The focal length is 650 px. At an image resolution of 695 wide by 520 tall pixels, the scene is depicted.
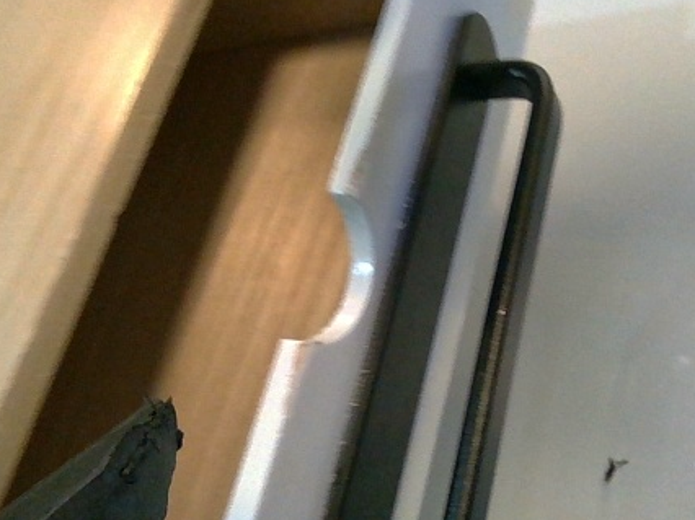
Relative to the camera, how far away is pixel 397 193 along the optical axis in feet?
0.606

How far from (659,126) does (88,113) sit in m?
0.298

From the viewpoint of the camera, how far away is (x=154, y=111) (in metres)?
0.238

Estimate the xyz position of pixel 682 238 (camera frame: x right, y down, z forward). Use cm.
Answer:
(17.4, -1.1, 32.8)

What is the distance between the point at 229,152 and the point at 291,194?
0.171ft

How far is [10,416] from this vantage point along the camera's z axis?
0.657ft

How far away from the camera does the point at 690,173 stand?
34.1 cm

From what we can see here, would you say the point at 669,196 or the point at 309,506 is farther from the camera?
the point at 669,196

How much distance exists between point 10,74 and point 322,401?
245 mm

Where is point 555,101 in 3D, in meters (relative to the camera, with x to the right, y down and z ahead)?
(0.064, -0.049, 0.199)

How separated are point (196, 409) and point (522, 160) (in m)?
0.166

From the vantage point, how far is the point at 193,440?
0.860 feet

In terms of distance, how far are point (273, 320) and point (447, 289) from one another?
0.093 meters

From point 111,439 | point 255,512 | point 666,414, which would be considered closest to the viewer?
point 111,439

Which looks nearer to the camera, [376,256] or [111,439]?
[111,439]

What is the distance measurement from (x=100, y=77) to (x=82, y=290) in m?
0.089

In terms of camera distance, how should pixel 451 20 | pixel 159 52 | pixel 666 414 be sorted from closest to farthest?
pixel 451 20 → pixel 159 52 → pixel 666 414

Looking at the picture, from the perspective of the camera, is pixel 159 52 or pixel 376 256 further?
pixel 159 52

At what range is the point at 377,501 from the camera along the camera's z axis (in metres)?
0.176

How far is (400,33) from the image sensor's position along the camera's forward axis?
187 millimetres

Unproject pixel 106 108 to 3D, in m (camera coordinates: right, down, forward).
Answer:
(-0.086, -0.054, 0.241)

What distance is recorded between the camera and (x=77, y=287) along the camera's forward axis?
21.5cm

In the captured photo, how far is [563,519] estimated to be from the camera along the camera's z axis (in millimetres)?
298
